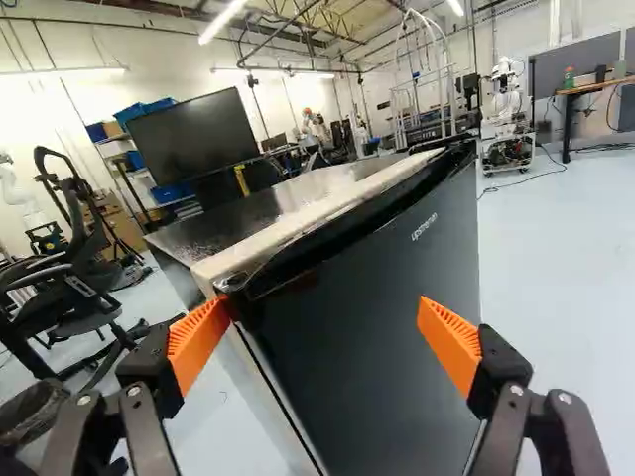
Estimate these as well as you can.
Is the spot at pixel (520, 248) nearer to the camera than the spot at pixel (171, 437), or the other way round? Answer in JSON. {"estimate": "spot at pixel (171, 437)"}
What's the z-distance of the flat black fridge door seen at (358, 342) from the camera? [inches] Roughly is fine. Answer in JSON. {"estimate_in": 9}
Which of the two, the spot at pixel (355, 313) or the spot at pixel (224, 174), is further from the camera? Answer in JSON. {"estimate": "spot at pixel (224, 174)"}
